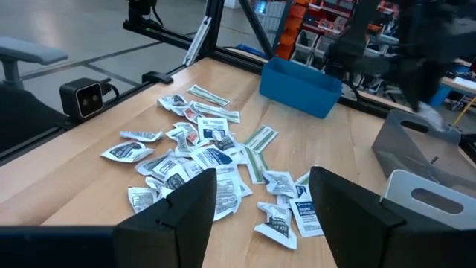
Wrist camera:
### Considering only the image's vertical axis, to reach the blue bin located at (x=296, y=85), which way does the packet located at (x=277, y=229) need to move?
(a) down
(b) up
b

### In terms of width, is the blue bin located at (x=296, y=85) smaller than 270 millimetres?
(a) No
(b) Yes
b

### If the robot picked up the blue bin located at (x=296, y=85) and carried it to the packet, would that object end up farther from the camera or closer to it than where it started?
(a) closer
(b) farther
a

